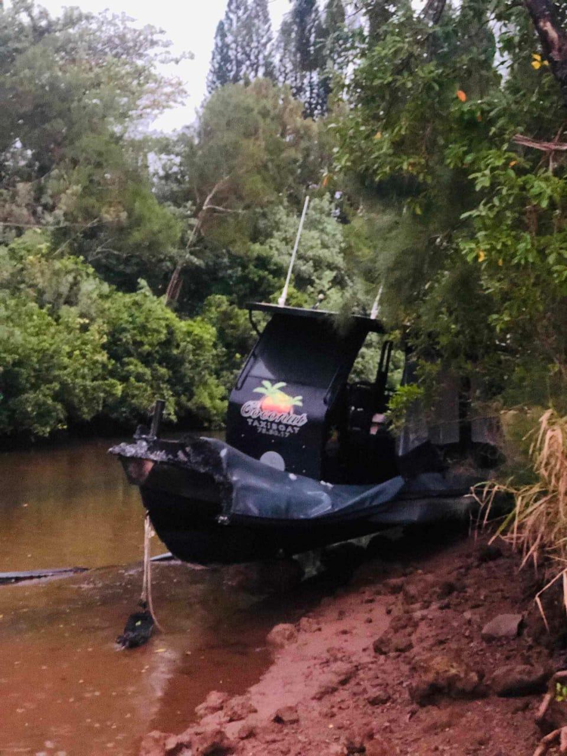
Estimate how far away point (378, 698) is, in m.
4.520
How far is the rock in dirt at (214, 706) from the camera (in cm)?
483.6
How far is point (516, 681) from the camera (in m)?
4.180
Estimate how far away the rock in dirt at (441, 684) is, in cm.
430.9
